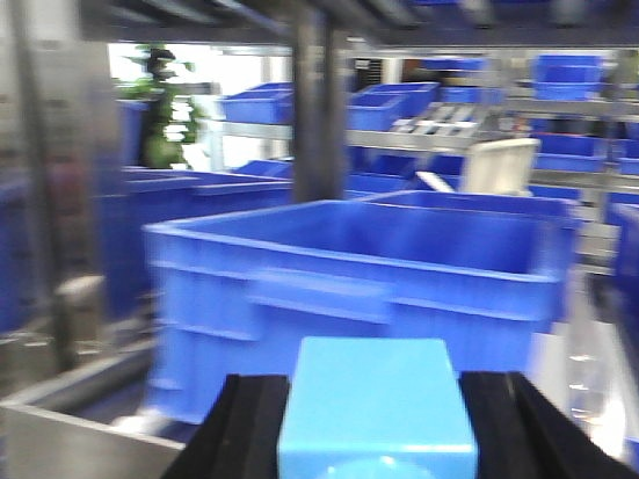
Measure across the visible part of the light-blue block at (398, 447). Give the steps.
True span ≈ 3.2 cm
Edge pixels: (278, 447), (476, 447)
Apparent span = 476 - 278 = 198 px
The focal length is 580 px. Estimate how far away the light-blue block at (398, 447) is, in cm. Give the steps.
Distance = focal length × true span / apparent span = 580 × 3.2 / 198 = 9.4 cm
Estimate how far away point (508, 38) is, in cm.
111.2
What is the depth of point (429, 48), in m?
1.11
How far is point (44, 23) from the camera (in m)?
0.51
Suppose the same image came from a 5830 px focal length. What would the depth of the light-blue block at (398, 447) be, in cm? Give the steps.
Distance = focal length × true span / apparent span = 5830 × 3.2 / 198 = 94.2 cm
